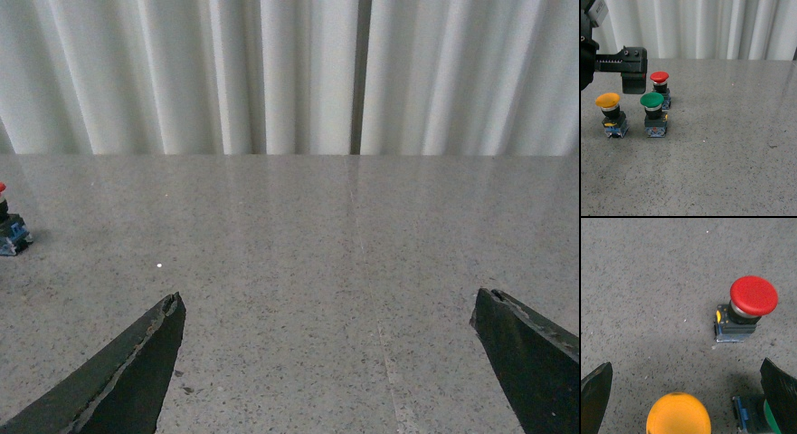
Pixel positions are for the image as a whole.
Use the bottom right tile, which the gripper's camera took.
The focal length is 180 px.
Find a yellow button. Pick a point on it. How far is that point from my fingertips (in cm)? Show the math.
Where the fingertips would meet: pixel (682, 366), depth: about 10.2 cm
Yellow button: pixel (678, 414), depth: about 10.5 cm
Ahead = object depth - fingertip depth = 10.5 - 10.2 = 0.3 cm
Right of the fingertips: about -0.2 cm
Down from the fingertips: about 2.9 cm
Distance = sqrt(ahead^2 + right^2 + down^2) = sqrt(0.3^2 + (-0.2)^2 + 2.9^2) = 2.9 cm
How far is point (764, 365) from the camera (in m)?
0.10
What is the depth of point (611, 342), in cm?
20.6
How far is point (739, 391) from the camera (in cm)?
18.0
